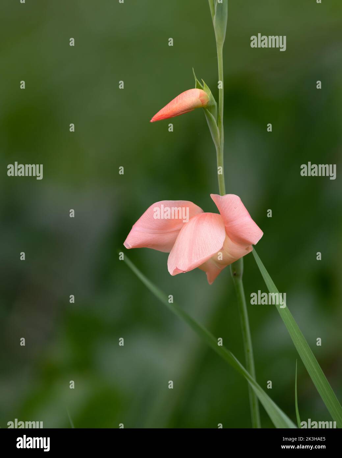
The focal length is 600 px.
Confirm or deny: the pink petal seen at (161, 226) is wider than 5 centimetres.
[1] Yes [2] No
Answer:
2
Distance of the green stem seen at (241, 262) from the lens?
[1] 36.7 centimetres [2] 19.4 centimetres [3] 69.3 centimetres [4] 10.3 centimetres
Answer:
1
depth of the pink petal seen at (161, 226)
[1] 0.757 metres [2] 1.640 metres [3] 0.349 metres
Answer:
3
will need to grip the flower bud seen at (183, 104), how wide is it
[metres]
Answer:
0.011 metres
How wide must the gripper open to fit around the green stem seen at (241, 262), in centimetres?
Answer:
0.6 centimetres
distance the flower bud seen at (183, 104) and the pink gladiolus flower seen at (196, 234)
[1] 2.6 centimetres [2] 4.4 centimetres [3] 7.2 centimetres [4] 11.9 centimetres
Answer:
3
